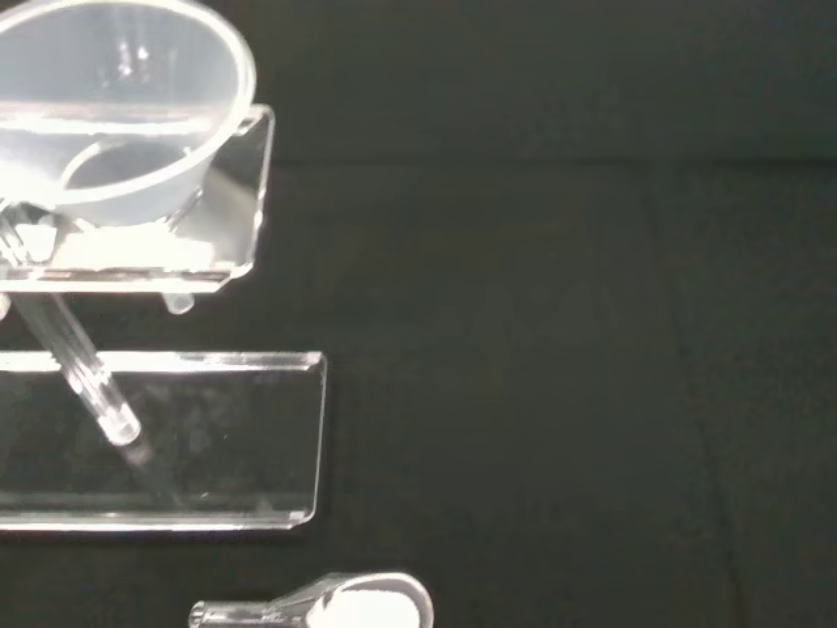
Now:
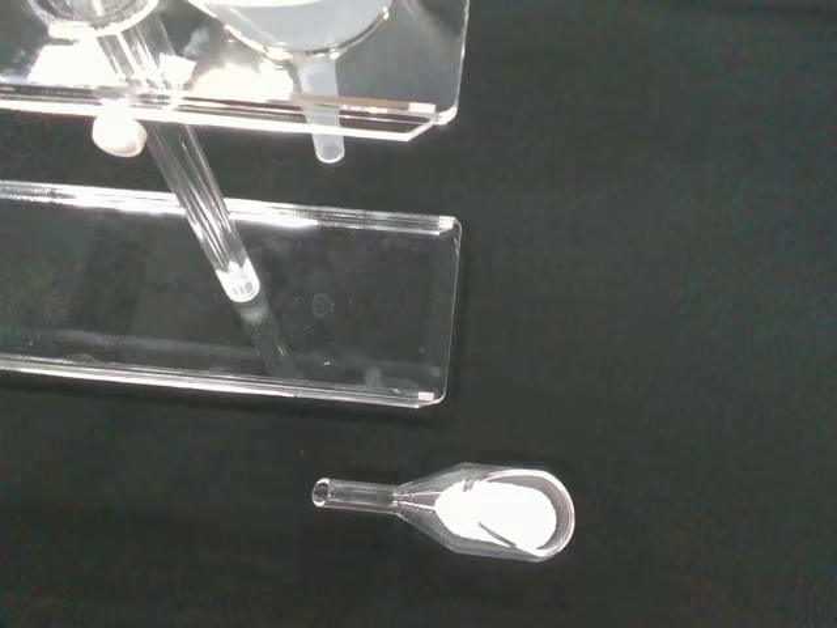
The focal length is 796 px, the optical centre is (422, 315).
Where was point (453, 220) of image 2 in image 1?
[319, 355]
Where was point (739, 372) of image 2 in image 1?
[575, 467]
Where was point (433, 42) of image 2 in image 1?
[240, 212]
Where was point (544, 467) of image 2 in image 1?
[404, 570]
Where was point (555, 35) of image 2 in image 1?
[403, 193]
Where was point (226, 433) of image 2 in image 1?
[109, 570]
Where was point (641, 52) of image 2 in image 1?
[477, 203]
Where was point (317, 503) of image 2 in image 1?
[192, 625]
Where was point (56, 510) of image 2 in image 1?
out of view
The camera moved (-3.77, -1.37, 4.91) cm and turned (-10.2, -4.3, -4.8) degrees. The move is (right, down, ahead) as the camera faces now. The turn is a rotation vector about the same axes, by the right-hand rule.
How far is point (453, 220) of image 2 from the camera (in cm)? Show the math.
Match in image 1: (319, 355)
Lens distortion: small
Without the rotation = (319, 355) rotated by (10.2, 4.3, 4.8) degrees = (382, 207)
Disparity in x = 382 - 453 = -71 px
Pixels from centre = 382 - 422 = -40 px
Depth = (focal length · move right - pixels from centre · move ahead) / disparity = (796 · (-3.77) - (-40) · 4.91) / (-71) = (-3000.92 - (-196.4)) / (-71) = -2804.52 / (-71) = 39.5 cm
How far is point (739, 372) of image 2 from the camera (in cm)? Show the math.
Match in image 1: (575, 467)
Lens distortion: small
Without the rotation = (575, 467) rotated by (10.2, 4.3, 4.8) degrees = (627, 340)
Disparity in x = 627 - 739 = -112 px
Pixels from centre = 627 - 422 = 205 px
Depth = (focal length · move right - pixels from centre · move ahead) / disparity = (796 · (-3.77) - 205 · 4.91) / (-112) = (-3000.92 - 1006.55) / (-112) = -4007.47 / (-112) = 35.8 cm
